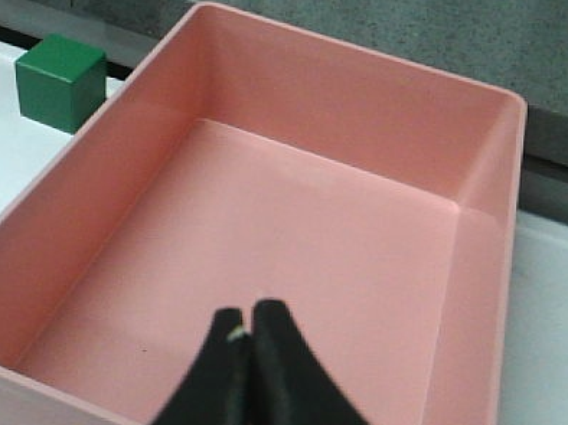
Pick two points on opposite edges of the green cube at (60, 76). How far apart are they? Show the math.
Actual span: about 6.5 cm
Endpoints: (45, 122), (73, 41)
Span in the image = sqrt((73 - 45)^2 + (122 - 41)^2) = 86 px
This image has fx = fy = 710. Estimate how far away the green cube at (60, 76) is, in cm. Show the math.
Depth = focal length * actual span / span in the image = 710 * 6.5 / 86 = 53.7 cm
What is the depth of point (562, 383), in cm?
43.1
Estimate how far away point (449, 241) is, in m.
0.500
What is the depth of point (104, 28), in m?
0.567
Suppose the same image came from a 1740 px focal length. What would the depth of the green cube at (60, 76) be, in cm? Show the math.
Depth = focal length * actual span / span in the image = 1740 * 6.5 / 86 = 131.5 cm
